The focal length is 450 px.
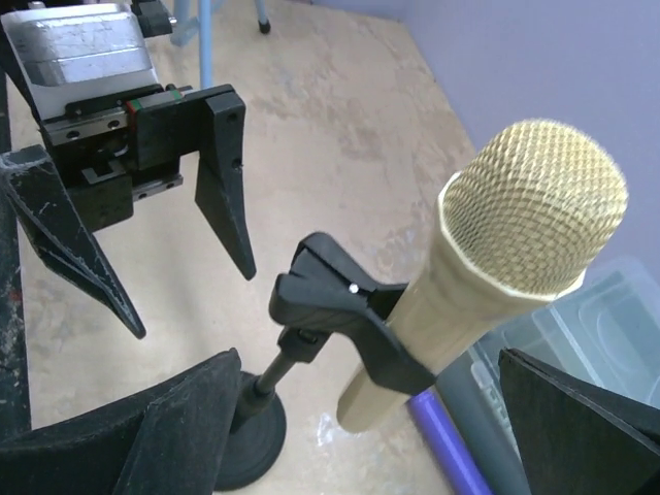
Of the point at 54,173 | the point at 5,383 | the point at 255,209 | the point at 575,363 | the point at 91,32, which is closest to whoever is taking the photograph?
the point at 91,32

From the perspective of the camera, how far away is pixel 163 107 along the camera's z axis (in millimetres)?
249

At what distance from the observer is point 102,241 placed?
49.8 cm

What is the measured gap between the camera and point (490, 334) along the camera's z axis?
44.1cm

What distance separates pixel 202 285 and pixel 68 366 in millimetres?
143

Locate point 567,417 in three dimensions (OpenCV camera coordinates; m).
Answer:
(0.051, 0.037, 0.091)

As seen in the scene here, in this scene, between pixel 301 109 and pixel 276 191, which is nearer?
pixel 276 191

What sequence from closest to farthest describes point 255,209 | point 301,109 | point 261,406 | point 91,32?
point 91,32 → point 261,406 → point 255,209 → point 301,109

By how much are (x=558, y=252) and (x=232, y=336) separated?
1.394 ft

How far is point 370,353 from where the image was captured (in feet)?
0.625

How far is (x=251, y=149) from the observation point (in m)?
0.638

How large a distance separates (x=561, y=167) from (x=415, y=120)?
0.743 metres

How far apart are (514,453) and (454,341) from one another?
342 mm

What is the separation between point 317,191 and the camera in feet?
2.096

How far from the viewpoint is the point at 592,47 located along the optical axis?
0.624m

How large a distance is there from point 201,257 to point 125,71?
33.4cm

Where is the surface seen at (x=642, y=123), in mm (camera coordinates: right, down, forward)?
(431, -172, 573)

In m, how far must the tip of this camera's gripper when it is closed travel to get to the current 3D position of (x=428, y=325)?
0.029

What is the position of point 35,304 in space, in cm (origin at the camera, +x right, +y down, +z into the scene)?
(-27.5, 5.4, 44.6)

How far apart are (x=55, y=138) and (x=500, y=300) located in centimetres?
22.3

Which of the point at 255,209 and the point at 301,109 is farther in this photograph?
the point at 301,109

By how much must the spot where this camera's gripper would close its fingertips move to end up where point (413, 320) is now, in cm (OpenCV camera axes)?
(1.9, -1.0, 2.2)

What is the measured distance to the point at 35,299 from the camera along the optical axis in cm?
44.8

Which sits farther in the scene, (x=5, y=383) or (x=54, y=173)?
(x=5, y=383)

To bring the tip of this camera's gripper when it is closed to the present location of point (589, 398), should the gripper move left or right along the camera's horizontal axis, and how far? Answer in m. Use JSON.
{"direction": "right", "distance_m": 0.042}

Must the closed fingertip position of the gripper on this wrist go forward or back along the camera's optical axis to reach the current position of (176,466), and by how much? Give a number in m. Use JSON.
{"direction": "back", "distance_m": 0.045}

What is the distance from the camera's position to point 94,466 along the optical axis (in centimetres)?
7.2
